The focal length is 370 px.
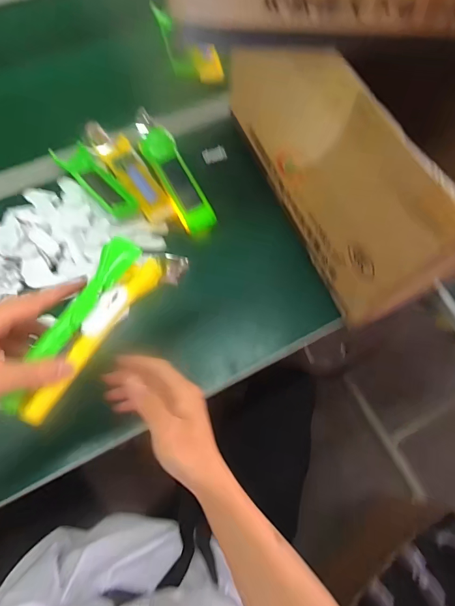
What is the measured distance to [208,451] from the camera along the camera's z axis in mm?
360

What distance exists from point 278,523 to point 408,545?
389 mm

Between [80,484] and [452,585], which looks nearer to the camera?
[80,484]

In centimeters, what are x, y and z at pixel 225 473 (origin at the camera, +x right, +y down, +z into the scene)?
(-0.2, 16.6, 36.4)

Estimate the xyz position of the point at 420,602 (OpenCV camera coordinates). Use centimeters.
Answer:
(38.6, 59.8, 74.7)

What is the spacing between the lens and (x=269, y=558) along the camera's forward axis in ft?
1.132

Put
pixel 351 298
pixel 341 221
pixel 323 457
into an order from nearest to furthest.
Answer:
pixel 341 221
pixel 351 298
pixel 323 457

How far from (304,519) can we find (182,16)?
1.220m

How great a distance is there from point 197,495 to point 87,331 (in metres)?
0.185

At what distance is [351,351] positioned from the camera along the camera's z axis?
1022mm

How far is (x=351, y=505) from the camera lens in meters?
1.053

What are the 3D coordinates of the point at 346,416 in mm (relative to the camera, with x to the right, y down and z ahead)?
(377, 361, 1185)

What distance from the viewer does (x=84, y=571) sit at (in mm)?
483

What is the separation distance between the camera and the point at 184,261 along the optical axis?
1.225ft

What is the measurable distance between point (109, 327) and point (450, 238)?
293mm

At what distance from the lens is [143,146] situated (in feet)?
1.833

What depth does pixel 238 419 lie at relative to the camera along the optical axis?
74.0 cm

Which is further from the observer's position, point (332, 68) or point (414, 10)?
point (332, 68)

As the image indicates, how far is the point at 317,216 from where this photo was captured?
18.77 inches

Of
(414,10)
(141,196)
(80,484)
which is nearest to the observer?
(414,10)

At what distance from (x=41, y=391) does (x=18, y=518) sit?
469 millimetres

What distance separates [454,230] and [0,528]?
2.416 ft
